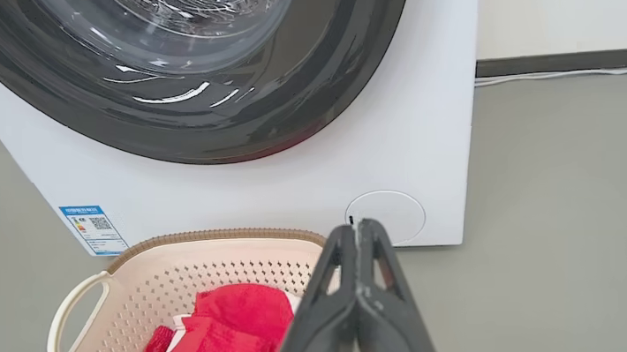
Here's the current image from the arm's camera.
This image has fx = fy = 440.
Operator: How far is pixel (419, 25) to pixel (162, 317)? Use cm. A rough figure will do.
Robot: about 49 cm
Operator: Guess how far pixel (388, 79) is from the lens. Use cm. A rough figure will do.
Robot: about 49 cm
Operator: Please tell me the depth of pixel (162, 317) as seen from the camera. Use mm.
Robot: about 598 mm
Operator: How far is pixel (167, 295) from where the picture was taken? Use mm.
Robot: about 595 mm
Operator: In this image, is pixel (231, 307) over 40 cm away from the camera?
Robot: yes
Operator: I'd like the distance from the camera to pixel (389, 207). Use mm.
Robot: about 616 mm
